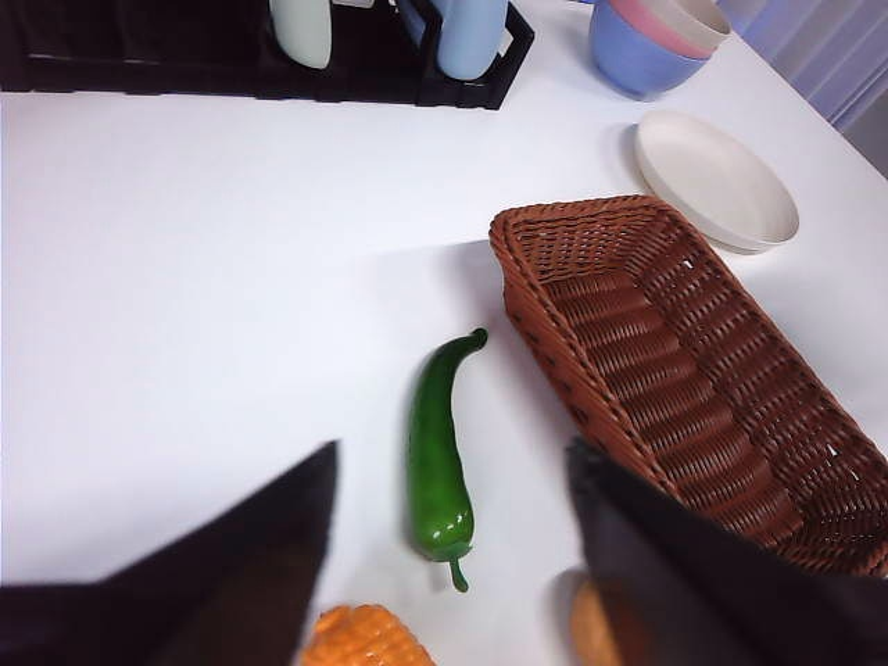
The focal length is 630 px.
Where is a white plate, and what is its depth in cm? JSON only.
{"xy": [698, 169], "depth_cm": 70.4}
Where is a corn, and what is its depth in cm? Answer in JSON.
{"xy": [353, 637], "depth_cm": 24.9}
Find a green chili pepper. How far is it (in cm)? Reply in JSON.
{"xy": [441, 521], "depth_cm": 30.3}
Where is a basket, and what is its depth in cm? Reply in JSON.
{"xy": [673, 373], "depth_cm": 45.4}
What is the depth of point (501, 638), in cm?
31.6
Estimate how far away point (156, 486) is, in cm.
29.8
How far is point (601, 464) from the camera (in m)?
0.116
